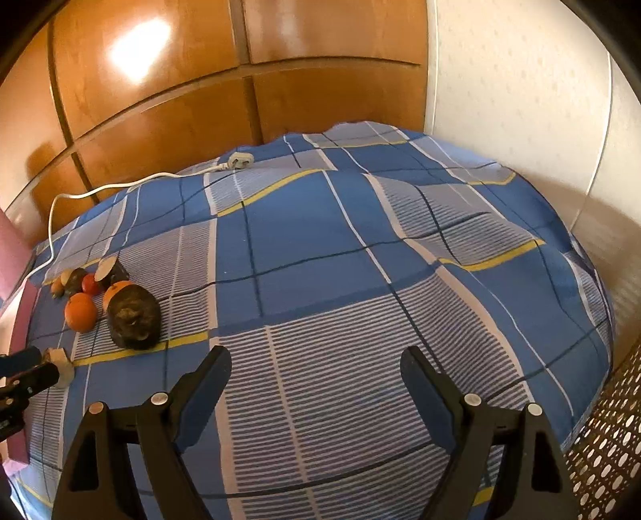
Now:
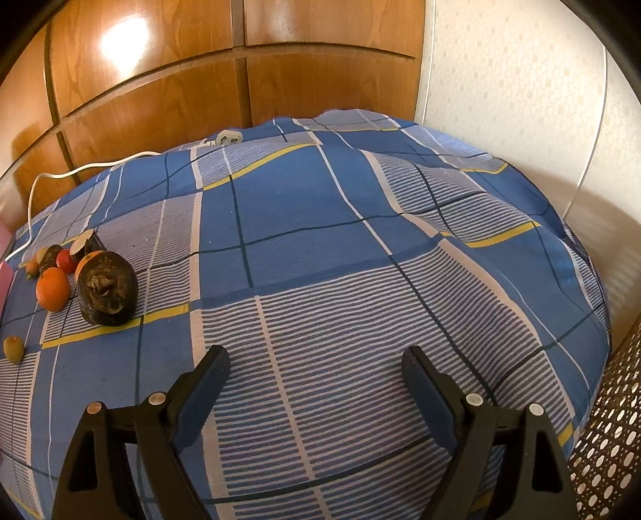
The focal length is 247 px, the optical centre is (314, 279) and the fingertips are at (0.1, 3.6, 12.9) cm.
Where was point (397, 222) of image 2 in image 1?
[398, 248]
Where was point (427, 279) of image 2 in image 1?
[422, 307]
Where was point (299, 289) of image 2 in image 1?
[305, 319]
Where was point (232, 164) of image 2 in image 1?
[243, 190]
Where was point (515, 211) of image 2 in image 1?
[518, 230]
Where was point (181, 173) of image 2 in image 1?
[195, 198]
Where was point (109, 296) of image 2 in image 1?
[137, 325]
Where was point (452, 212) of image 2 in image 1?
[454, 235]
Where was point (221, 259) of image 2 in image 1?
[236, 289]
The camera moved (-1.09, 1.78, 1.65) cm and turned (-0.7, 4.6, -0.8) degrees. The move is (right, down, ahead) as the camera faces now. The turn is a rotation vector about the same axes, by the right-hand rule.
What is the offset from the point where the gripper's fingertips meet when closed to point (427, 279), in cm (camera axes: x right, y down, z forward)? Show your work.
In image 1: (422, 307)
Lens distortion: small
Corrected for the turn = (422, 307) rotated by (0.7, -4.6, 0.8) degrees = (399, 304)
Parallax in x = 399 - 427 = -28 px
Pixels from centre = 399 - 314 = 85 px
Depth = (focal length * move right - pixels from centre * move ahead) / parallax = (247 * (-1.09) - 85 * 1.65) / (-28) = (-269.23 - 140.25) / (-28) = -409.48 / (-28) = 14.6 cm
Right of the camera ≈ 7.2 cm
Down from the camera ≈ 0.0 cm
From the fingertips = (right, down, depth) - fingertips = (7.2, 0.0, 14.6) - (0.1, 3.6, 12.9) = (7.1, -3.6, 1.7) cm
If I closed now, would that point be between the fingertips? no
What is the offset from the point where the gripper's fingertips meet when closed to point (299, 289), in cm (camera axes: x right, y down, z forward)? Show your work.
In image 1: (305, 319)
Lens distortion: small
Corrected for the turn = (305, 319) rotated by (0.7, -4.6, 0.8) degrees = (285, 316)
Parallax in y = 316 - 289 = 27 px
Pixels from centre = 316 - 279 = 37 px
Depth = (focal length * move down - pixels from centre * move ahead) / parallax = (247 * 1.78 - 37 * 1.65) / 27 = (439.66 - 61.05) / 27 = 378.61 / 27 = 14.0 cm
Right of the camera = (x - centre x) * depth / focal length = (299 - 314) * 14.0 / 247 = -0.9 cm
Down from the camera = (y - centre y) * depth / focal length = (289 - 279) * 14.0 / 247 = 0.6 cm
From the fingertips = (right, down, depth) - fingertips = (-0.9, 0.6, 14.0) - (0.1, 3.6, 12.9) = (-1.0, -3.0, 1.1) cm
If I closed now, would that point be between the fingertips? no
